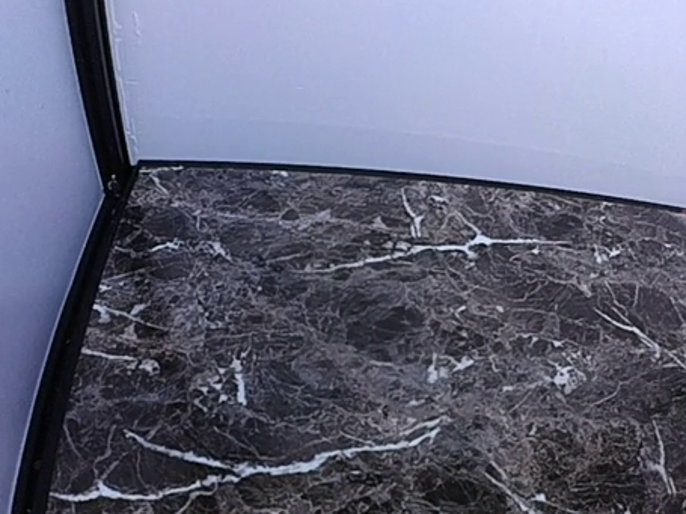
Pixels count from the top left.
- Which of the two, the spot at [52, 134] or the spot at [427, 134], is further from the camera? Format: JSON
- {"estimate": "spot at [427, 134]"}
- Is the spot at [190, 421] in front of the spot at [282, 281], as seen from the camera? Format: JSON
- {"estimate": true}
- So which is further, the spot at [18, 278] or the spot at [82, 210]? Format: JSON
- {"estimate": "spot at [82, 210]"}
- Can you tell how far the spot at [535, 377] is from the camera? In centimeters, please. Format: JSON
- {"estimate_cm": 40.0}
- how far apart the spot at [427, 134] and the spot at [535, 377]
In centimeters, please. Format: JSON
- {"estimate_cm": 28.6}
